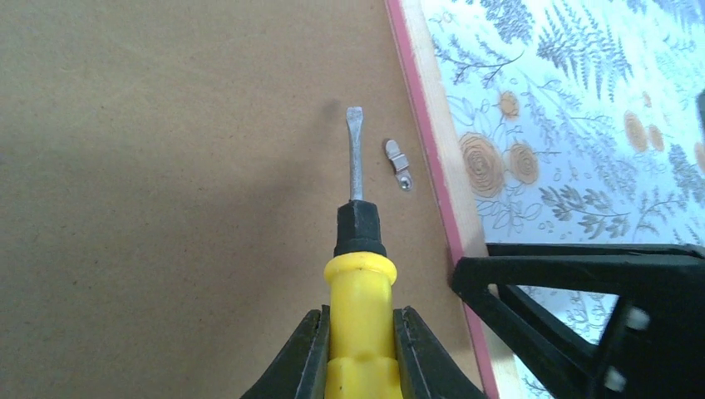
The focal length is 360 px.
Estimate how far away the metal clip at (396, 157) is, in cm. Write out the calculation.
Actual size ~ 2.5 cm
Opposite edges: (388, 138), (410, 189)
Apparent size = sqrt((410 - 388)**2 + (189 - 138)**2) = 56 px
Distance = focal length * actual size / apparent size = 360 * 2.5 / 56 = 16.1 cm
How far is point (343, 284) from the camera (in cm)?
8.8
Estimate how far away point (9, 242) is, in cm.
9.3
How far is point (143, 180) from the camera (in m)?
0.11
